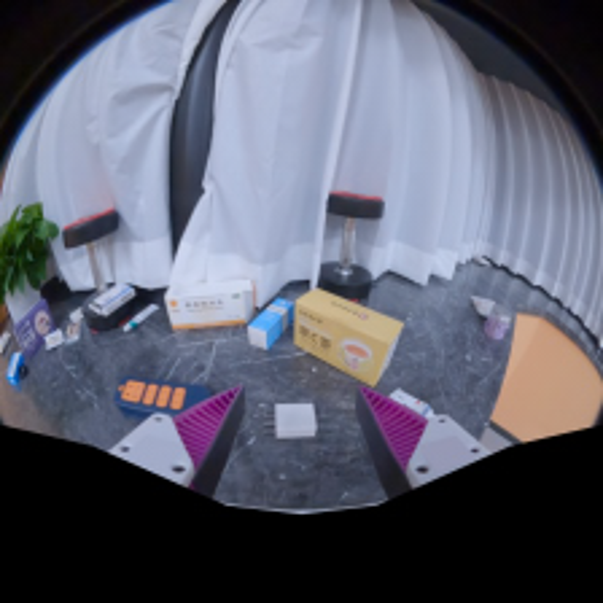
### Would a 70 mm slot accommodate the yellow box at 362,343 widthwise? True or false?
false

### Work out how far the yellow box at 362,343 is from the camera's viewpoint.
about 34.0 cm

